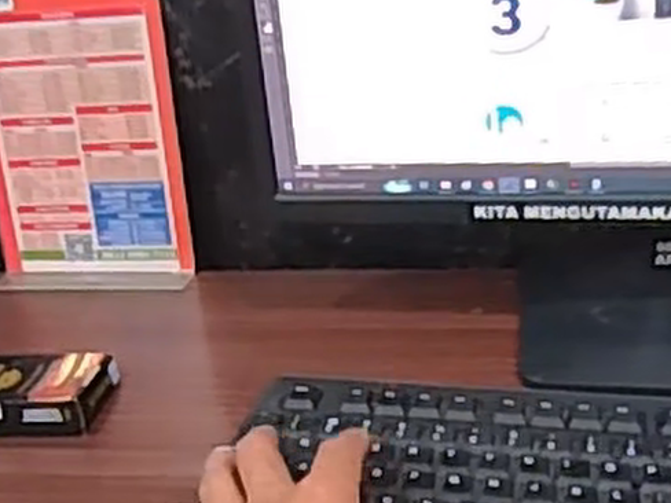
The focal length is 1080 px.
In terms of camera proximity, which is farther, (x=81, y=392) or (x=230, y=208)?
(x=230, y=208)

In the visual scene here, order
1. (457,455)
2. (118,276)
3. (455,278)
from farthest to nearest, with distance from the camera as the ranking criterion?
(118,276)
(455,278)
(457,455)

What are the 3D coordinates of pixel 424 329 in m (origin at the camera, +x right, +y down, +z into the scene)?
(0.057, 0.050, 0.693)

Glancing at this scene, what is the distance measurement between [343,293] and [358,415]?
0.185 m

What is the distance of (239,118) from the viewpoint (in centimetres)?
77.1

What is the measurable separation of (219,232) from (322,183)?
0.169m

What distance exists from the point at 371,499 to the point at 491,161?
215 millimetres

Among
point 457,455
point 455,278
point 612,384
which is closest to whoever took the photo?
point 457,455

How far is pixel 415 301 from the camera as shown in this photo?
2.386 ft

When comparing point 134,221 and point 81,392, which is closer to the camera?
point 81,392

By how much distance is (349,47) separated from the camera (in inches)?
24.32

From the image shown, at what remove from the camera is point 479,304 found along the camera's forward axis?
708 mm

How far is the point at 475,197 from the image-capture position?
63.1cm

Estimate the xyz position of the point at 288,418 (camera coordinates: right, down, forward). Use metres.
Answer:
(-0.025, 0.089, 0.577)

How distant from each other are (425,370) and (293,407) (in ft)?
0.324

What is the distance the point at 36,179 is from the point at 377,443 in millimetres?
376

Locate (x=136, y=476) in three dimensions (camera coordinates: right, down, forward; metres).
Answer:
(-0.110, 0.125, 0.597)

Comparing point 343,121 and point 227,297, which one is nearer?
point 343,121

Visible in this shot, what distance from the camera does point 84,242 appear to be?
80.5 centimetres

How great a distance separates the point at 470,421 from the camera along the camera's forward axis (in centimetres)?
55.9

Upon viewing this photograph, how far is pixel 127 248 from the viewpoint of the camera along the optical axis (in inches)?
31.39

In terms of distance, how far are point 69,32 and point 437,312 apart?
0.320 meters

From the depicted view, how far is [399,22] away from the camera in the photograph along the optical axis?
606 millimetres
